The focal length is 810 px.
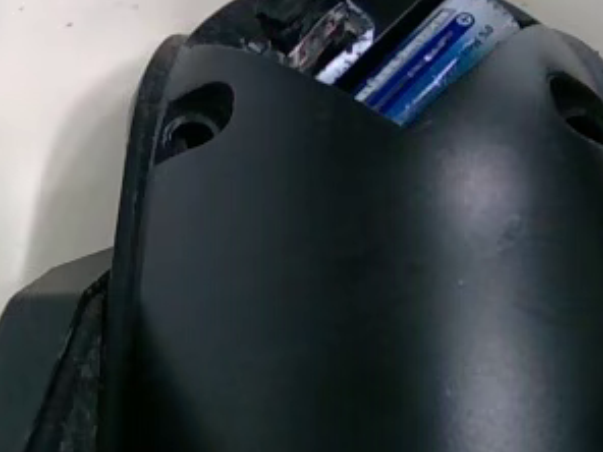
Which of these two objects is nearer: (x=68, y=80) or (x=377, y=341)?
(x=377, y=341)

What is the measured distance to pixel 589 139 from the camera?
0.10m

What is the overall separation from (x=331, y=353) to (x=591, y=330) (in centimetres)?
2.5

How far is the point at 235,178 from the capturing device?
83 mm

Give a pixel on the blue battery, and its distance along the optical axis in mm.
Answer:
[436, 62], 92 mm

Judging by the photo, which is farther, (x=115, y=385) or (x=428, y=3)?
(x=428, y=3)

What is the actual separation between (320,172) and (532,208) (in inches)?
0.88

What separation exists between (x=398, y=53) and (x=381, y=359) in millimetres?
37

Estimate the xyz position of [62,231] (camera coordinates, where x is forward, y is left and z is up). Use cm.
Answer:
(10.7, 3.2, -0.1)

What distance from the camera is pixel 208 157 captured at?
84 mm

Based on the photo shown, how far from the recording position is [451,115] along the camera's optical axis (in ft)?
0.29

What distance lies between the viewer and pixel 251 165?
8.3cm

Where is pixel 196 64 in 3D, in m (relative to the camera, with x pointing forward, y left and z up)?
(0.093, 0.012, 0.019)

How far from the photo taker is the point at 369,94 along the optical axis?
0.291 ft

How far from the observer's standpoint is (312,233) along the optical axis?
0.261ft

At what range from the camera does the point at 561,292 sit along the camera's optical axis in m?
0.08
